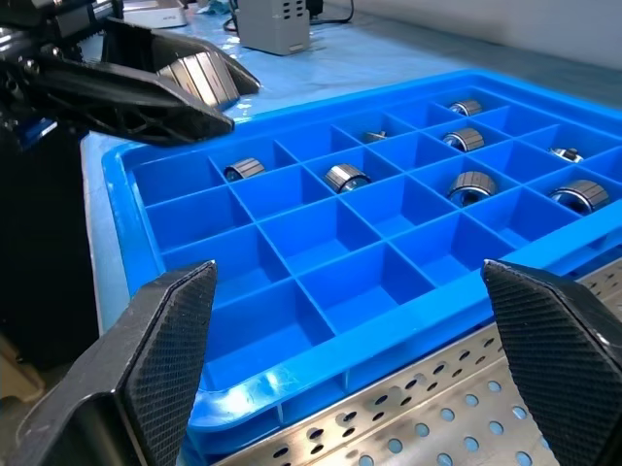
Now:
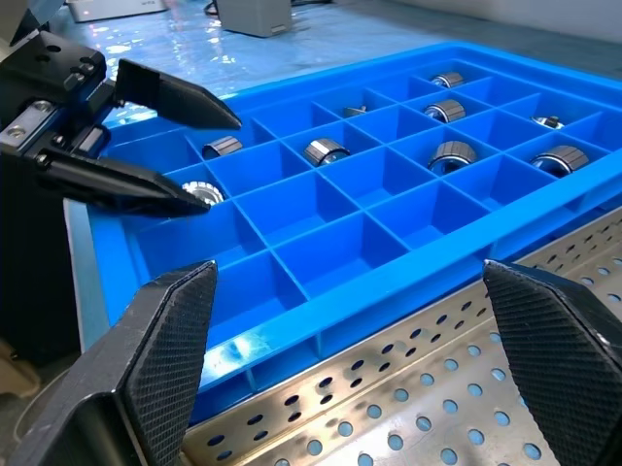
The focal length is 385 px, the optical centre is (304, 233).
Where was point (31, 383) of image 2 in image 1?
[35, 388]
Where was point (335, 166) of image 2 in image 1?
[357, 193]
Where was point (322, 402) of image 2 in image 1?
[344, 435]
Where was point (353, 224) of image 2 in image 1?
[375, 254]
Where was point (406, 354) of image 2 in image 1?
[428, 389]
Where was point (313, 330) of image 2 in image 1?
[342, 367]
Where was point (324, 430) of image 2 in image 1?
[343, 461]
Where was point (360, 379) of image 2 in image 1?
[382, 413]
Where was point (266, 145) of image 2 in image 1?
[288, 168]
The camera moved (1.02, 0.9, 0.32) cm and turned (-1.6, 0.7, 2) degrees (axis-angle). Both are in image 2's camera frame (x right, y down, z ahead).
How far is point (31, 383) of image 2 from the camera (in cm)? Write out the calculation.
Same point in image 1: (35, 388)
Lens distortion: small
Without the rotation = (35, 388) rotated by (1.6, -0.7, -2) degrees = (36, 386)
Shift in x = 36 - 31 = 5 px, too small to triangulate
Depth by eye ≈ 104.7 cm
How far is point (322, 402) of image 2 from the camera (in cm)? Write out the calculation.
Same point in image 1: (344, 435)
Lens distortion: small
Without the rotation = (344, 435) rotated by (1.6, -0.7, -2) degrees = (345, 420)
Shift in x = 345 - 322 = 23 px
Pixels from centre = 345 - 304 = 41 px
Depth = (focal length * move right - pixels from centre * move ahead) / shift = (385 * 1.02 - 41 * 0.32) / 23 = (392.7 - 13.12) / 23 = 379.58 / 23 = 16.5 cm
